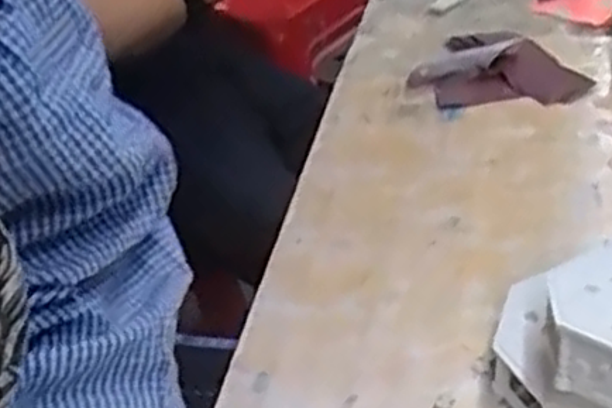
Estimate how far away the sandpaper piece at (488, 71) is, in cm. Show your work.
Endpoints: (405, 86), (592, 79)
Physical size ≈ 15.1 cm
Size in pixels = √((592 - 405)² + (86 - 79)²) = 187 px
Focal length ≈ 920 px
Distance from the camera = focal length × physical size / size in pixels = 920 × 15.1 / 187 = 74.3 cm
